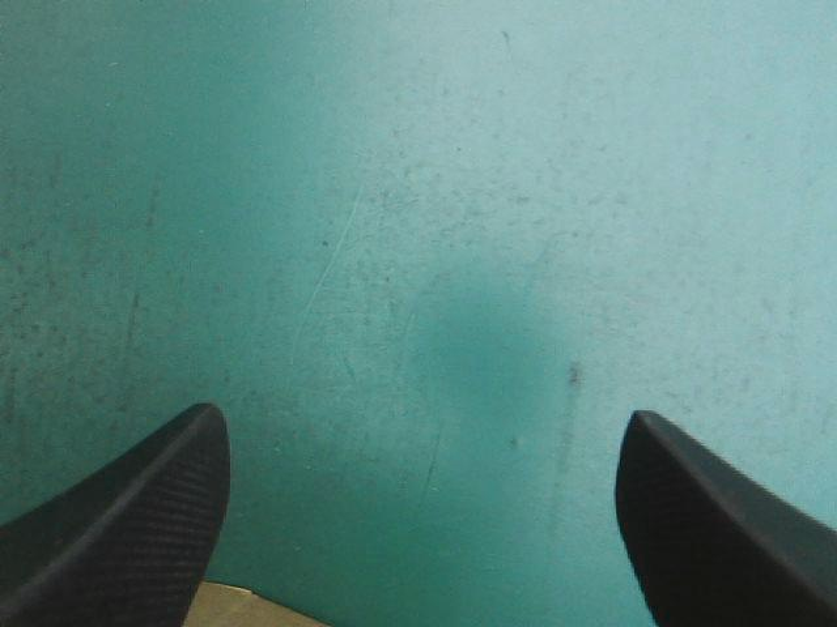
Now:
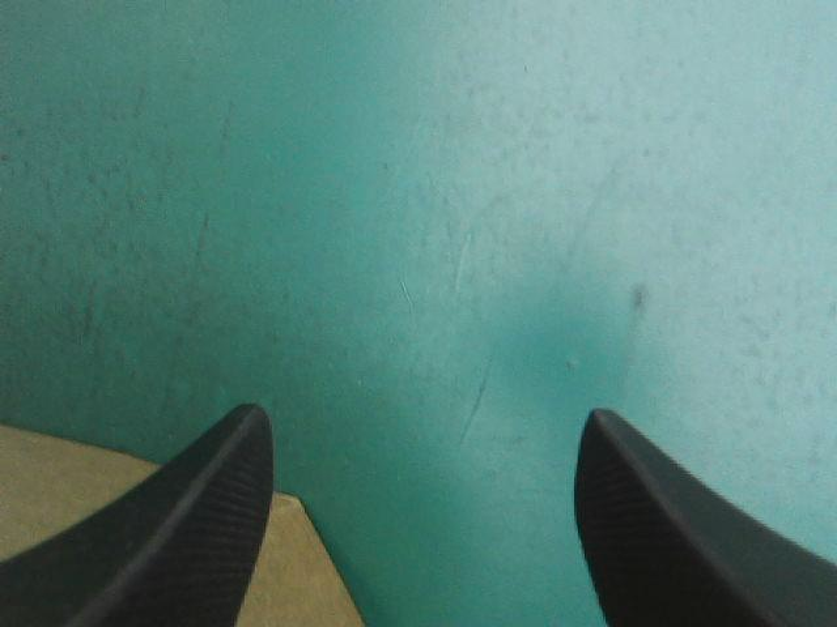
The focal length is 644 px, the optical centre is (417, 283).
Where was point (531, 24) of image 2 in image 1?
[465, 107]
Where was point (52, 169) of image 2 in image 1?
out of view
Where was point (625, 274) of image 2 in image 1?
[562, 350]
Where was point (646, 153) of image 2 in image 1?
[577, 235]
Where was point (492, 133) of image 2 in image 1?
[431, 214]
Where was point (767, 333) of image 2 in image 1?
[690, 404]
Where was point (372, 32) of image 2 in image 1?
[306, 109]
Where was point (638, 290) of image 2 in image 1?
[574, 368]
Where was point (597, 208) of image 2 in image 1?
[533, 287]
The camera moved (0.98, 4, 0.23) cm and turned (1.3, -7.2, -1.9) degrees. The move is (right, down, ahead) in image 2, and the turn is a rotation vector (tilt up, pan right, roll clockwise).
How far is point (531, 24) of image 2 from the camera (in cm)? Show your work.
Match in image 1: (465, 107)
Lens distortion: small
Without the rotation = (465, 107) rotated by (-1.3, 7.2, 1.9) degrees = (553, 123)
Parallax in y = 123 - 24 = 99 px
Pixels from centre = 123 - 283 = -160 px
Depth = (focal length * move down - pixels from centre * move ahead) / parallax = (644 * 4 - (-160) * 0.23) / 99 = (2576 - (-36.8)) / 99 = 2612.8 / 99 = 26.4 cm
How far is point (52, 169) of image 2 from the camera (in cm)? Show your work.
Match in image 1: out of view, so can't triangulate
Depth: about 32.0 cm
